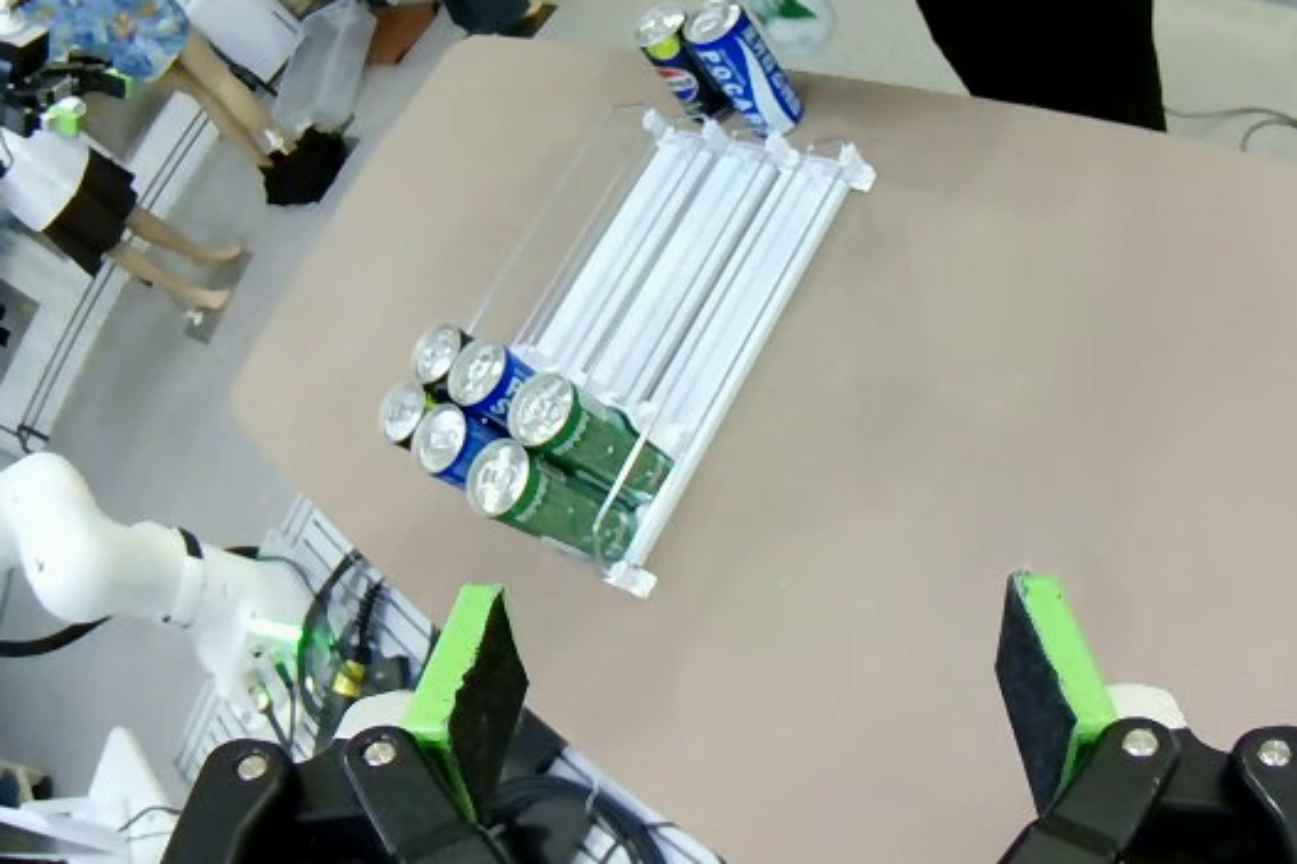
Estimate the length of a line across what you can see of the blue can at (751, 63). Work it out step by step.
Real span ≈ 5.2 cm
Edge pixels: (720, 87), (770, 50)
Span in pixels = √((770 - 720)² + (87 - 50)²) = 62 px
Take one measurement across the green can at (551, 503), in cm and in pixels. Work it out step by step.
Real span ≈ 4.5 cm
Edge pixels: (536, 535), (565, 475)
Span in pixels = √((565 - 536)² + (535 - 475)²) = 67 px
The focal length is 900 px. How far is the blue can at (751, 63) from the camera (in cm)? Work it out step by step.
Depth = focal length · real span / span in pixels = 900 · 5.2 / 62 = 75.5 cm
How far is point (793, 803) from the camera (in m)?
0.52
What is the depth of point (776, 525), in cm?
61.6
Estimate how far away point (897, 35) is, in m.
2.06
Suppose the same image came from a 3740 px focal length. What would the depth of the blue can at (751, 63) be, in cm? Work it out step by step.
Depth = focal length · real span / span in pixels = 3740 · 5.2 / 62 = 313.7 cm
